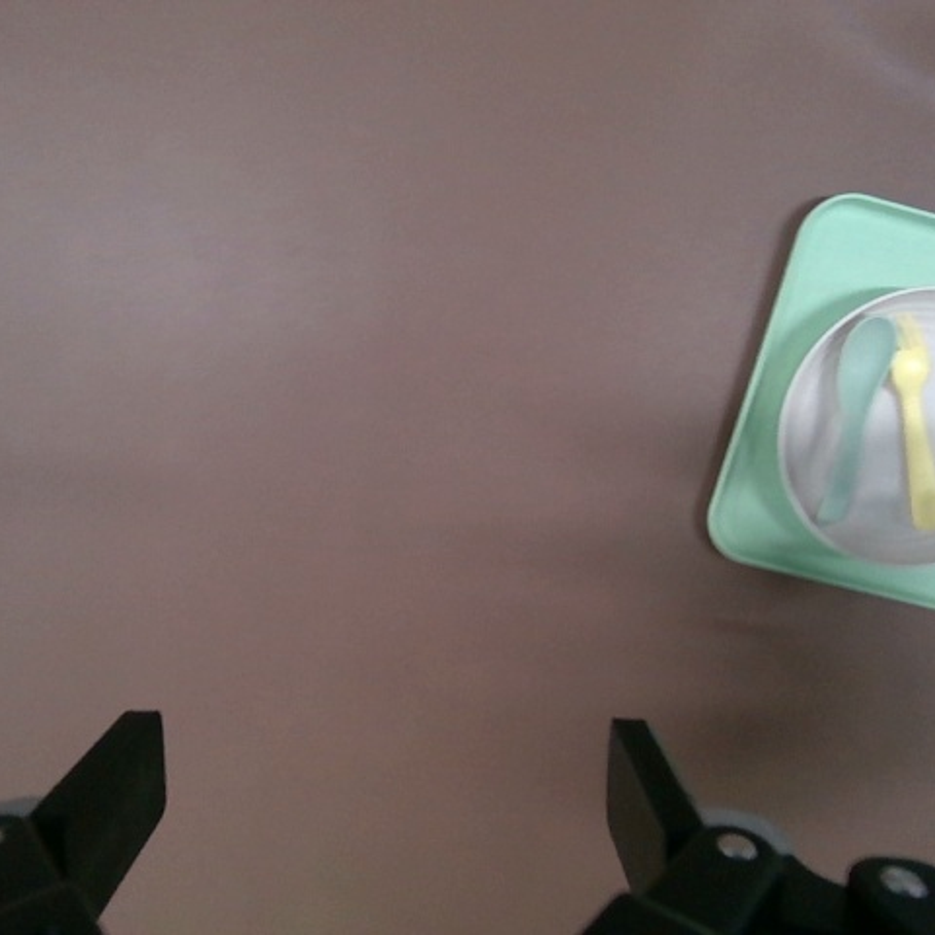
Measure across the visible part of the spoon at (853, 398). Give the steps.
Real size: about 14.9 cm
Edges: (818, 521), (878, 316)
Apparent size = sqrt((878 - 818)^2 + (521 - 316)^2) = 214 px
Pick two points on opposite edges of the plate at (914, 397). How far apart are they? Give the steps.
Real size: about 19.4 cm
Edges: (914, 289), (914, 563)
Apparent size = 563 - 289 = 274 px
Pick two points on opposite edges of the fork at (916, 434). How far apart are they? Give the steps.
Real size: about 15.6 cm
Edges: (905, 314), (926, 531)
Apparent size = sqrt((926 - 905)^2 + (531 - 314)^2) = 218 px
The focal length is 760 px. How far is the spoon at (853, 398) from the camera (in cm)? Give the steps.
Depth = focal length * real size / apparent size = 760 * 14.9 / 214 = 52.9 cm
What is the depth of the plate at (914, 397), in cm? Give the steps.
Depth = focal length * real size / apparent size = 760 * 19.4 / 274 = 53.8 cm
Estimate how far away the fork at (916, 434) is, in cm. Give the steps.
Depth = focal length * real size / apparent size = 760 * 15.6 / 218 = 54.4 cm
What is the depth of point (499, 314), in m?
0.536
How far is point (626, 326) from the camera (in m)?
0.537
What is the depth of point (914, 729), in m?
0.589
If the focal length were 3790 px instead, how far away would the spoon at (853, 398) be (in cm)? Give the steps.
Depth = focal length * real size / apparent size = 3790 * 14.9 / 214 = 263.9 cm
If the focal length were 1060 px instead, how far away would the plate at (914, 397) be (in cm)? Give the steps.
Depth = focal length * real size / apparent size = 1060 * 19.4 / 274 = 75.1 cm
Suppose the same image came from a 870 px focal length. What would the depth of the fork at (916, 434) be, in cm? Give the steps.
Depth = focal length * real size / apparent size = 870 * 15.6 / 218 = 62.3 cm
